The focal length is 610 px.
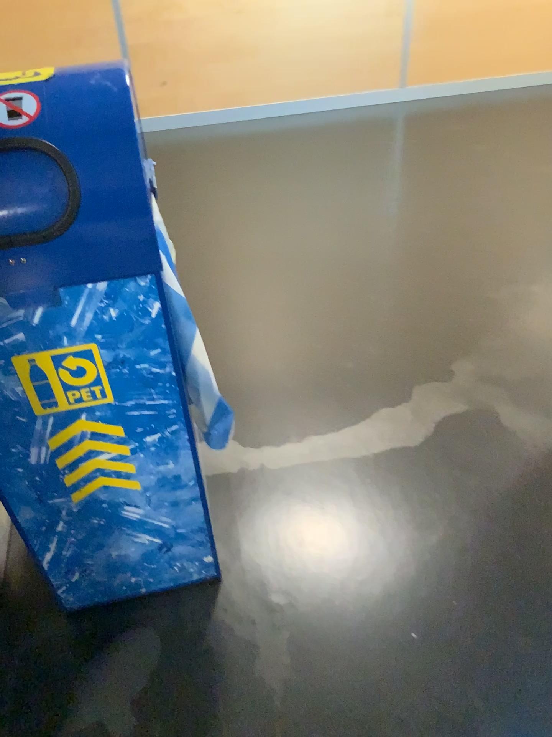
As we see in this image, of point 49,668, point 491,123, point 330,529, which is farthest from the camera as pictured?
point 491,123

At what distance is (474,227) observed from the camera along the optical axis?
8.60 ft

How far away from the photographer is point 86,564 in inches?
50.7

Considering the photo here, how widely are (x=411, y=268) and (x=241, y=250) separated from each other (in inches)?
27.6

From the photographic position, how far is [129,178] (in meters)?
0.81

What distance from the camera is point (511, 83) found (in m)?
3.79

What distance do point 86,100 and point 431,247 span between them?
192 centimetres

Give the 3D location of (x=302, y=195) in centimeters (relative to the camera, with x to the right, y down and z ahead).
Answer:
(13, -79, 293)

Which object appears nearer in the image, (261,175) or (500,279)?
(500,279)

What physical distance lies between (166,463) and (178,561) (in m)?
0.31

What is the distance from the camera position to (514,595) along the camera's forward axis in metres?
1.37

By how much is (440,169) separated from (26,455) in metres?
2.64

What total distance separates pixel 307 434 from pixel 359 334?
498mm

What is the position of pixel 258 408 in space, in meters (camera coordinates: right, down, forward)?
(-0.05, 0.15, 1.87)

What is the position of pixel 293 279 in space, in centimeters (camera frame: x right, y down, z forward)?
(7, -32, 239)

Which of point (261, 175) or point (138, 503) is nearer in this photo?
point (138, 503)

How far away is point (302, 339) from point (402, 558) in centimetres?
87

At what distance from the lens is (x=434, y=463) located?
5.47 feet

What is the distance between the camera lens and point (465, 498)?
5.17ft

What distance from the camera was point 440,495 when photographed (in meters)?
1.59

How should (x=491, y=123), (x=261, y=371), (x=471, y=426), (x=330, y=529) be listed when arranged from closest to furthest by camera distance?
(x=330, y=529) → (x=471, y=426) → (x=261, y=371) → (x=491, y=123)

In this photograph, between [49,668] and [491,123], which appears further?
[491,123]

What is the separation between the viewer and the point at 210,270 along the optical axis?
2.45 meters
